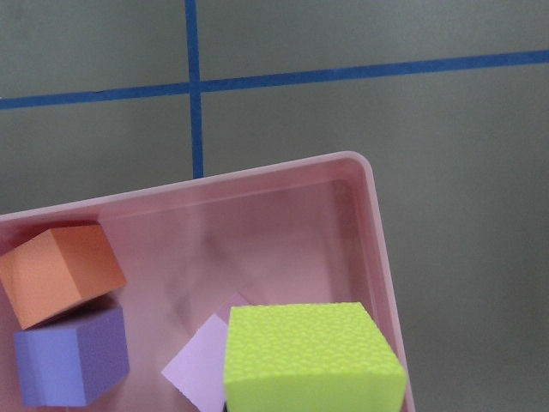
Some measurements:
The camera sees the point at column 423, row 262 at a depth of 32.3 cm.
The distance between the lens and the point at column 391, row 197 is 32.7 cm.
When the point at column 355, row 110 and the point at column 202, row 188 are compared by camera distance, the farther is the point at column 355, row 110.
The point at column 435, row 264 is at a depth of 32.1 cm.
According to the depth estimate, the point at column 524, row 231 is 30.9 cm from the camera.
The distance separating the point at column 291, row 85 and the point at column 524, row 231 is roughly 22.1 cm.
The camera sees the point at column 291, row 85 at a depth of 33.9 cm.
